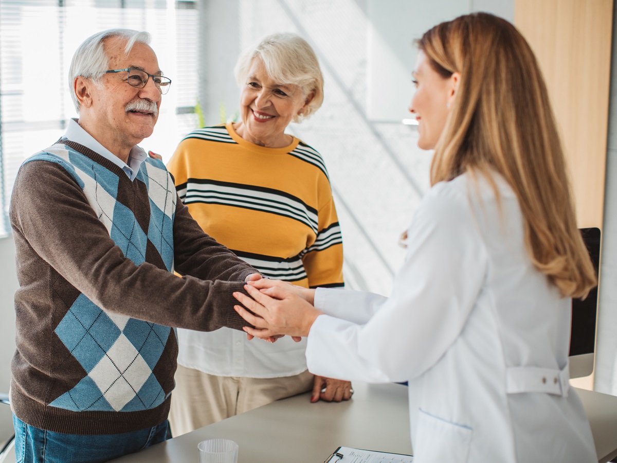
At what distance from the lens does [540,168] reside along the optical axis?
1082 mm

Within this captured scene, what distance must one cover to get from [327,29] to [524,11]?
2.22 meters

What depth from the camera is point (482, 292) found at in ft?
3.44

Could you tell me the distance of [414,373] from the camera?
1.10 meters

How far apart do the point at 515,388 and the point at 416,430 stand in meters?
0.21

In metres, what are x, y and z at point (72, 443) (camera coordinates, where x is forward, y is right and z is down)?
(1.37, -0.55, 0.49)

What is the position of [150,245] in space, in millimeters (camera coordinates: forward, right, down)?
(1533, -412, 36)

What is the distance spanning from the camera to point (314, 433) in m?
1.64

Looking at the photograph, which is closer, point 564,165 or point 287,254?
point 564,165

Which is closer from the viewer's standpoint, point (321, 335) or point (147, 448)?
point (321, 335)

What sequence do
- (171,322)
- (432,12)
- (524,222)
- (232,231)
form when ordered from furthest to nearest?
(432,12) > (232,231) > (171,322) > (524,222)

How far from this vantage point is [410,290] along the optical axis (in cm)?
104

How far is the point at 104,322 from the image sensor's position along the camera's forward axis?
1.38 m

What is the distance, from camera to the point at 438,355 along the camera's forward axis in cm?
107

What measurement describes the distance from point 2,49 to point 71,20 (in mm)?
589

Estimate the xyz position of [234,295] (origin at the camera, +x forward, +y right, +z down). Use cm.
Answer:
(149, -19, 16)

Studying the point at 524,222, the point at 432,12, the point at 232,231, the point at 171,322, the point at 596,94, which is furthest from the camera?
the point at 432,12

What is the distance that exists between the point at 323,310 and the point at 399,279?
45 centimetres

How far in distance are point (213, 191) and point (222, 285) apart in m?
0.61

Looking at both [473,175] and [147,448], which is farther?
[147,448]

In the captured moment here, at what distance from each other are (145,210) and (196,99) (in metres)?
3.84

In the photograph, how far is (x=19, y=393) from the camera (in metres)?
1.39

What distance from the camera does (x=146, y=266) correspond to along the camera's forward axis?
1384mm
